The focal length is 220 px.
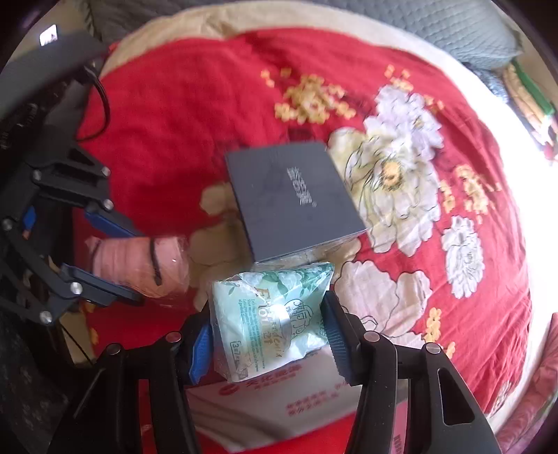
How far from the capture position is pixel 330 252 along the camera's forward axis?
0.590 feet

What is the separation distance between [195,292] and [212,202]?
82 millimetres

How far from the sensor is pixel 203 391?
0.125m

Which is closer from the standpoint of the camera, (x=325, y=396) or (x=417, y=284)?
(x=325, y=396)

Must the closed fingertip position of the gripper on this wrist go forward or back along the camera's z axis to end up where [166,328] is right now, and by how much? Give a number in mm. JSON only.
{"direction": "forward", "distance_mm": 27}

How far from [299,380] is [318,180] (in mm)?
131

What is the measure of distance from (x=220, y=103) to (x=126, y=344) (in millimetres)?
267

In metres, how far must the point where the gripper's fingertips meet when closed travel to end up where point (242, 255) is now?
0.063

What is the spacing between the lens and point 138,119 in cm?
19.1

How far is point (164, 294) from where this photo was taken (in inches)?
4.87

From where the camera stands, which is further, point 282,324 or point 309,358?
point 309,358

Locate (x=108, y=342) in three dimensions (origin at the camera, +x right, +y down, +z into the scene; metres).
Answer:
(-0.161, 0.099, 0.144)

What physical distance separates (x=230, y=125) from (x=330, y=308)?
0.648 feet

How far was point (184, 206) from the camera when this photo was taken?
7.36 inches

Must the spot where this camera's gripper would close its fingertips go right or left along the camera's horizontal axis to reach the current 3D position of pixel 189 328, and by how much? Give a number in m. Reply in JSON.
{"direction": "left", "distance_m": 0.038}

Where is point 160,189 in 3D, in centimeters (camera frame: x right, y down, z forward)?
(-11.1, -4.9, 18.5)

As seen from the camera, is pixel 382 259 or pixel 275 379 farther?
pixel 382 259

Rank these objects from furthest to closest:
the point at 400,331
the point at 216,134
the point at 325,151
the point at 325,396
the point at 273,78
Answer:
the point at 273,78 > the point at 216,134 > the point at 400,331 > the point at 325,151 > the point at 325,396

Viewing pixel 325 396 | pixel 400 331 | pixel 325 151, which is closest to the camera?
pixel 325 396

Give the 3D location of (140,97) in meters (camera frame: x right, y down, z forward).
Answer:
(-0.179, -0.189, 0.198)

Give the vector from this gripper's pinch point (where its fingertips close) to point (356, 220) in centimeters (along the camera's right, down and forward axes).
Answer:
(5.1, -4.8, 0.2)

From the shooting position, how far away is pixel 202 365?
7.6 centimetres

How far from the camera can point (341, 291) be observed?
17.4cm

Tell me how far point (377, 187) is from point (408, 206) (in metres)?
0.045

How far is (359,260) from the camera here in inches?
7.22

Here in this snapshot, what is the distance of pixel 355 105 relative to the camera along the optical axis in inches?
8.94

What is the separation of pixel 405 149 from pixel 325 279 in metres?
0.227
